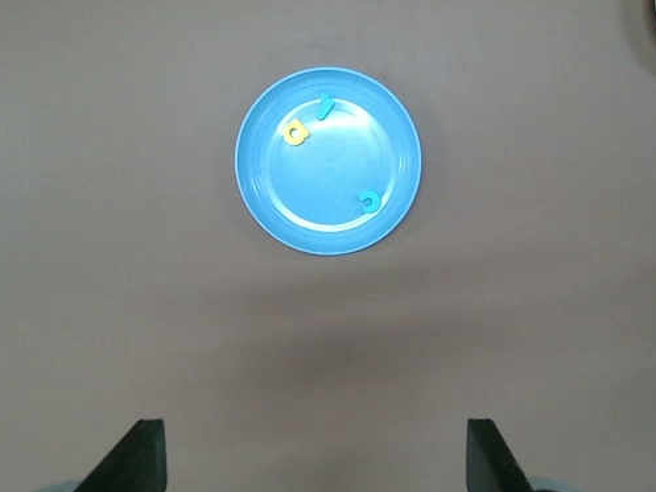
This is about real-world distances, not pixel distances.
The point at column 429, row 351 lies at a distance from the point at column 585, row 137 of about 29.6 cm.
The estimated distance from the point at column 437, row 5 to the point at column 97, row 172 is 41.2 cm.
From the viewpoint of this photo, the point at column 585, row 137 is 54.6 cm away.
